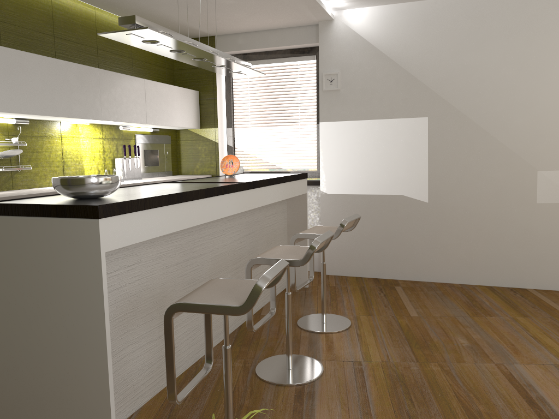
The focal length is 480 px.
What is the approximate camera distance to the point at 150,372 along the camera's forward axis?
105 inches

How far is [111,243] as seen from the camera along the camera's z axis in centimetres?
202

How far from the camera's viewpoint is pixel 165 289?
277cm

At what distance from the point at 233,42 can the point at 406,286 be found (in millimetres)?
3245

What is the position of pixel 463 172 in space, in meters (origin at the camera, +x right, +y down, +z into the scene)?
(1.78, -0.36, 4.68)

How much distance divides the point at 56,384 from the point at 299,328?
193 cm

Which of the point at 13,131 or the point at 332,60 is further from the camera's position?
the point at 332,60

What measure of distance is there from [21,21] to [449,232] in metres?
4.17

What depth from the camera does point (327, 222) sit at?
17.1 feet

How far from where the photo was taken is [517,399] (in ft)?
8.46

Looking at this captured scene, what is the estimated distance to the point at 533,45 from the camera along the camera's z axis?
14.3ft

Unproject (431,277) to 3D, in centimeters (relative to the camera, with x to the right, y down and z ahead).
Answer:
(154, 69, 491)

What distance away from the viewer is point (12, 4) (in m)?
3.64

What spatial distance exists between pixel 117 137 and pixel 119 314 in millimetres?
2833

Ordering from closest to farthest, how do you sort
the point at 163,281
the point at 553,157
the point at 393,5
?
the point at 163,281
the point at 553,157
the point at 393,5

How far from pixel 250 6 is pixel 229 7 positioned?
0.66ft

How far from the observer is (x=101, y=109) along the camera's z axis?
161 inches

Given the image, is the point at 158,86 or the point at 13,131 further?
the point at 158,86

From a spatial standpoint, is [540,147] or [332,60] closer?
[540,147]

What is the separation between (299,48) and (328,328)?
125 inches

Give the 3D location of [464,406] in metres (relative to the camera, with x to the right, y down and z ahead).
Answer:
(0.96, 1.03, 2.52)

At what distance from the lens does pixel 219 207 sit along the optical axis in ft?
9.63

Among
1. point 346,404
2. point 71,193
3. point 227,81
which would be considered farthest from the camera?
point 227,81
